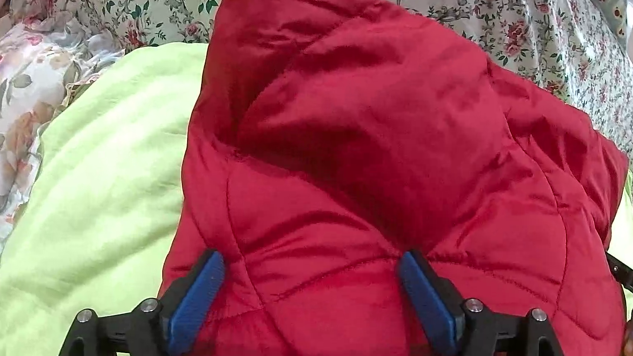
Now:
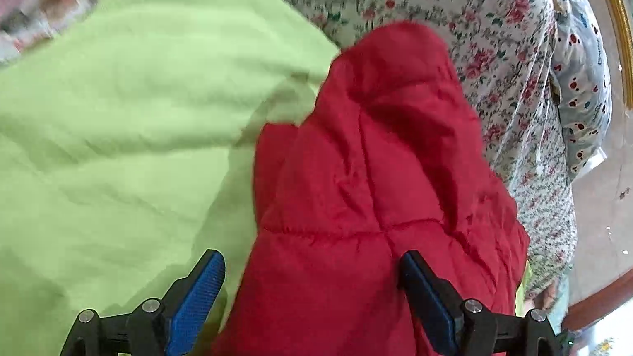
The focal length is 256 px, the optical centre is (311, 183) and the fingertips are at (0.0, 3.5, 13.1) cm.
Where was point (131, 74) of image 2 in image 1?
[77, 206]
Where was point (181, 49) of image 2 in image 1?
[107, 159]
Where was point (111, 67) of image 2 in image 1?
[63, 206]
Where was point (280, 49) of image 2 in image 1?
[194, 97]
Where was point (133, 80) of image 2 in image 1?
[80, 210]
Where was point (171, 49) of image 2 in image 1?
[99, 165]
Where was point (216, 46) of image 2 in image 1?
[133, 137]
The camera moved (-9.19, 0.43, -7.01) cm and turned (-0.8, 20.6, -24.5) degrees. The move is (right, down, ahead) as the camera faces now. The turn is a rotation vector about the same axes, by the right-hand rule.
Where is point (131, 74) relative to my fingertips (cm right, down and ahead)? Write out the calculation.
Same point in image 1: (77, 206)
Lens distortion: too large to triangulate
Estimated depth ≈ 13.6 cm
Right of the camera ≈ -12.8 cm
Down from the camera ≈ -7.7 cm
Offset = (right, down, depth) - fingertips = (-12.8, -7.7, 13.6) - (0.0, 3.5, 13.1) = (-12.8, -11.2, 0.5) cm
Between the fingers? no
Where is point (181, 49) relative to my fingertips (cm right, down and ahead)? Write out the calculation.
Same point in image 1: (107, 159)
Lens distortion: too large to triangulate
Estimated depth ≈ 16.4 cm
Right of the camera ≈ -10.3 cm
Down from the camera ≈ -10.7 cm
Offset = (right, down, depth) - fingertips = (-10.3, -10.7, 16.4) - (0.0, 3.5, 13.1) = (-10.3, -14.2, 3.3) cm
Between the fingers? no
